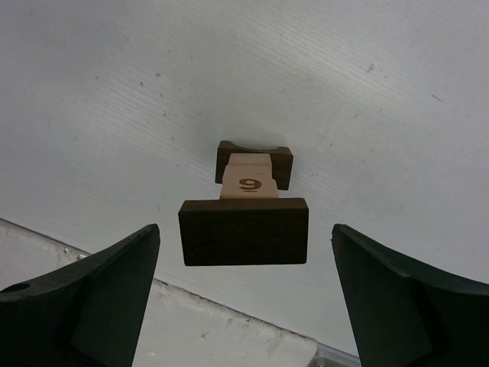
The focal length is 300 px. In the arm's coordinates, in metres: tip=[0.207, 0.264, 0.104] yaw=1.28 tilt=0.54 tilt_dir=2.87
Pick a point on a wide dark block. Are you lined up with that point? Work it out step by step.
Wide dark block: pixel (244, 232)
Spot straight below the gripper: (247, 224)
Offset right in the picture: about -0.001 m
Offset up in the picture: about 0.000 m
Picture right, in the arm's axes = (cos(yaw), sin(yaw)) = (cos(1.28), sin(1.28)) = (0.287, 0.958)
Picture up, in the arm's axes = (-sin(yaw), cos(yaw)) = (-0.958, 0.287)
Move = offset right * picture right + offset up * picture up = -0.001 * (0.287, 0.958) + 0.000 * (-0.958, 0.287) = (0.000, -0.001) m
Target = tip + move = (0.207, 0.264) + (0.000, -0.001) = (0.207, 0.263) m
Distance to move = sqrt(0.000^2 + (-0.001)^2) = 0.001 m
Lined up (within 0.02 m)? 0.001 < 0.02, so yes
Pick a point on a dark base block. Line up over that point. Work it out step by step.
Dark base block: pixel (282, 170)
Spot straight below the gripper: (247, 224)
Offset right in the picture: about 0.025 m
Offset up in the picture: about 0.001 m
Picture right, in the arm's axes = (cos(yaw), sin(yaw)) = (cos(1.28), sin(1.28)) = (0.287, 0.958)
Picture up, in the arm's axes = (-sin(yaw), cos(yaw)) = (-0.958, 0.287)
Move = offset right * picture right + offset up * picture up = 0.025 * (0.287, 0.958) + 0.001 * (-0.958, 0.287) = (0.006, 0.024) m
Target = tip + move = (0.207, 0.264) + (0.006, 0.024) = (0.213, 0.288) m
Distance to move = sqrt(0.006^2 + 0.024^2) = 0.025 m
Lined up already (within 0.02 m)? 0.025 >= 0.02, so no
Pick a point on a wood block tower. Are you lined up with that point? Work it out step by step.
Wood block tower: pixel (246, 187)
Spot straight below the gripper: (247, 224)
Offset right in the picture: about -0.001 m
Offset up in the picture: about 0.013 m
Picture right, in the arm's axes = (cos(yaw), sin(yaw)) = (cos(1.28), sin(1.28)) = (0.287, 0.958)
Picture up, in the arm's axes = (-sin(yaw), cos(yaw)) = (-0.958, 0.287)
Move = offset right * picture right + offset up * picture up = -0.001 * (0.287, 0.958) + 0.013 * (-0.958, 0.287) = (-0.013, 0.003) m
Target = tip + move = (0.207, 0.264) + (-0.013, 0.003) = (0.194, 0.267) m
Distance to move = sqrt((-0.013)^2 + 0.003^2) = 0.013 m
Lined up (within 0.02 m)? 0.013 < 0.02, so yes
